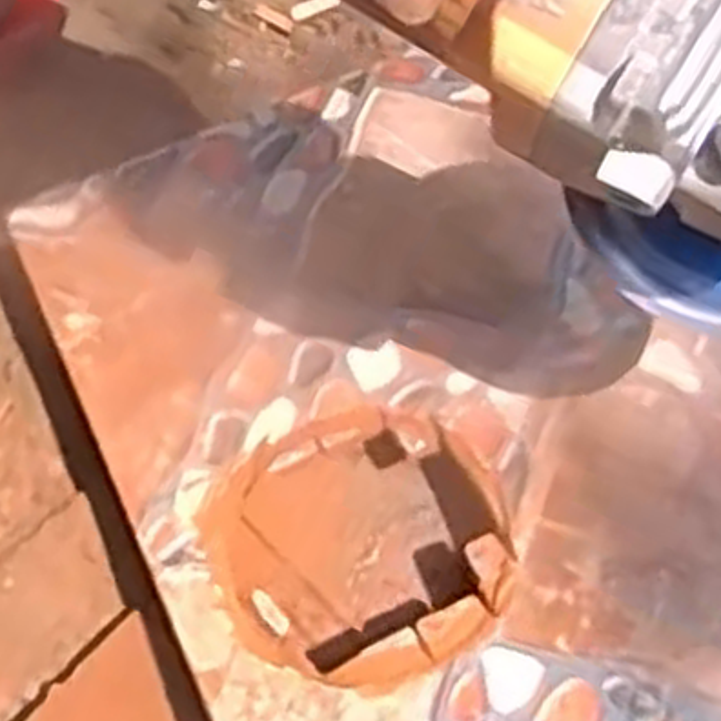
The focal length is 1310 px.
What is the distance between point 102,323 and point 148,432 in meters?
0.046

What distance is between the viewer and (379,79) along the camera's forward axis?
51.7 centimetres

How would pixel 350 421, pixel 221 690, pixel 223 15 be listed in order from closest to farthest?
1. pixel 221 690
2. pixel 350 421
3. pixel 223 15

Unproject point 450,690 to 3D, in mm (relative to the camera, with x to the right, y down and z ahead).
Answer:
(27, 97, 393)

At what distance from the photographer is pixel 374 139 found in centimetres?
50.2

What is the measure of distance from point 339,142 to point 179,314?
0.096 m

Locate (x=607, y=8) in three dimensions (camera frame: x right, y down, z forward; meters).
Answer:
(0.051, -0.073, 0.262)

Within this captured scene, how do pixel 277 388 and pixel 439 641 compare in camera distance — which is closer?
pixel 439 641

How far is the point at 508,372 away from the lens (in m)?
0.447

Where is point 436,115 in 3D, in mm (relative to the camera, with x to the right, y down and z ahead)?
(30, -96, 506)

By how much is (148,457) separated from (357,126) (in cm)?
15.6

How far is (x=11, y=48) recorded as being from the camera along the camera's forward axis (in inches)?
22.42

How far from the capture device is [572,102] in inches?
10.54

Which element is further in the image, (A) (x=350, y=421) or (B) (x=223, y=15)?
(B) (x=223, y=15)

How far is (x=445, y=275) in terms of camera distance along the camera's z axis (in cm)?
46.8

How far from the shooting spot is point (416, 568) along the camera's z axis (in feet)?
1.482

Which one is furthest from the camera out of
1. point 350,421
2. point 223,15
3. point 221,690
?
point 223,15

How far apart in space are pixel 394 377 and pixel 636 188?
0.173 meters

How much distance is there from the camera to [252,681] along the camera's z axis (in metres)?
0.399

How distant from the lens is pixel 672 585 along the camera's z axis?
1.327 ft

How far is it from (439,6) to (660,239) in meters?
0.102

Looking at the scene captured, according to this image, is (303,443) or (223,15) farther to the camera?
(223,15)

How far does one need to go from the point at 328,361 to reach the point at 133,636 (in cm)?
11.3
